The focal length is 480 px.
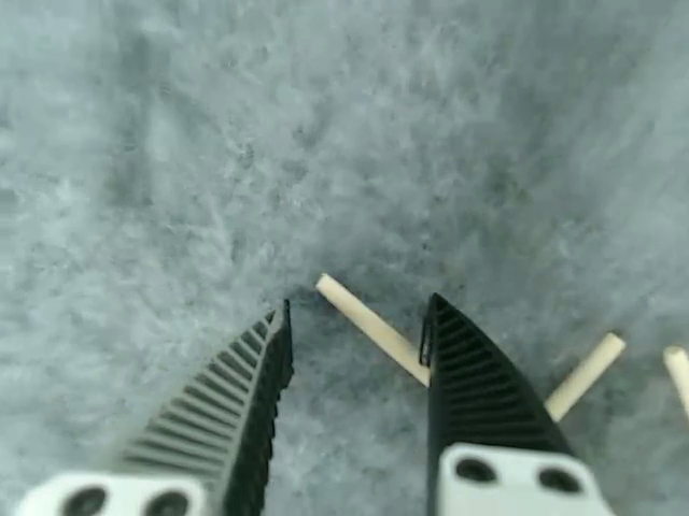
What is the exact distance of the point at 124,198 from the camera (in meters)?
0.108

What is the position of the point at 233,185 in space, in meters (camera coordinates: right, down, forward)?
(-0.025, -0.018, 0.110)

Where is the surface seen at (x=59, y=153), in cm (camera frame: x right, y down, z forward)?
(-6.1, -2.4, 10.6)

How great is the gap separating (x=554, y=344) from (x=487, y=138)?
0.054 metres

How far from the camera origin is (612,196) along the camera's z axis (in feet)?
0.384

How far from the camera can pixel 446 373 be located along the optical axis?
0.326ft

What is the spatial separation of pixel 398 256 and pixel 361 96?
0.038 m

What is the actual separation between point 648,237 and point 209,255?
0.106m

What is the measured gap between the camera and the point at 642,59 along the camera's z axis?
11.3cm

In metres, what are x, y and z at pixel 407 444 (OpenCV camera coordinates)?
(0.016, 0.047, 0.125)

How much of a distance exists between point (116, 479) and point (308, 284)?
0.057 meters

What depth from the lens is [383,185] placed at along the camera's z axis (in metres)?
0.113

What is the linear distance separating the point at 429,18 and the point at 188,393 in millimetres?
94

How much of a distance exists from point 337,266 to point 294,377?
0.030m

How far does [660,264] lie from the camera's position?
0.121 metres

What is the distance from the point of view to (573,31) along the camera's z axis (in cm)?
11.1

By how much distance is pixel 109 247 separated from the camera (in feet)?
0.361

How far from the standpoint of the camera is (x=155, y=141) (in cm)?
10.7
